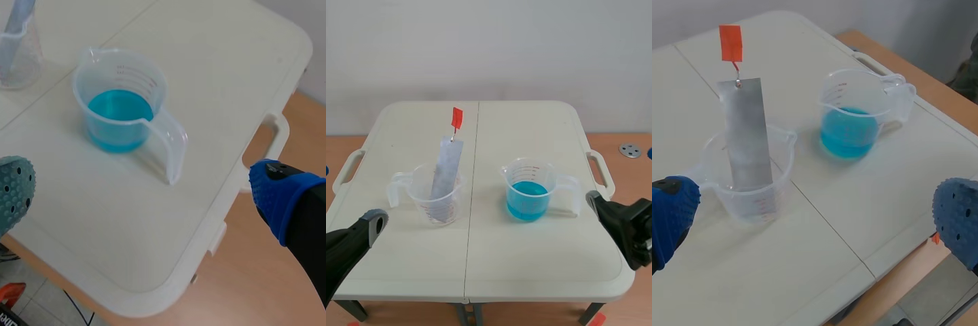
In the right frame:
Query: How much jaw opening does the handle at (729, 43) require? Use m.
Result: About 0.021 meters.
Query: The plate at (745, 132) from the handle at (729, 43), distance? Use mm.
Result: About 88 millimeters.
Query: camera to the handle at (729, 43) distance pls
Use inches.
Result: About 11.3 inches.
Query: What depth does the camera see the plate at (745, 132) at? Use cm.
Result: About 31.9 centimeters.
